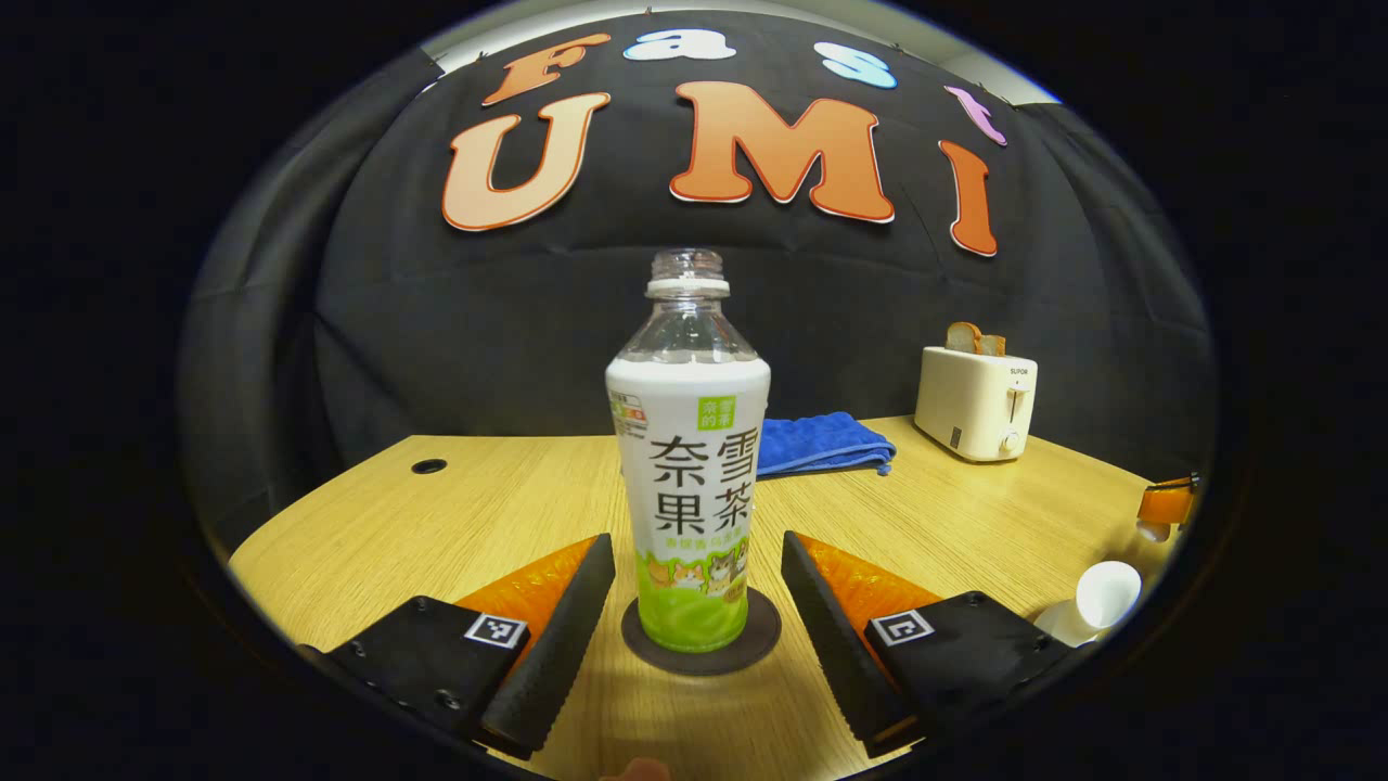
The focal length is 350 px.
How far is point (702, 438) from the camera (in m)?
0.119
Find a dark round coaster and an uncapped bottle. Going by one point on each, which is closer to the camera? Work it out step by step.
Dark round coaster: pixel (760, 647), depth ≈ 14.8 cm
Uncapped bottle: pixel (688, 477), depth ≈ 12.3 cm
Comparison: 12.3 < 14.8
Closer to the camera: uncapped bottle
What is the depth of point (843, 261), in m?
0.505
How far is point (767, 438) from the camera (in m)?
0.467
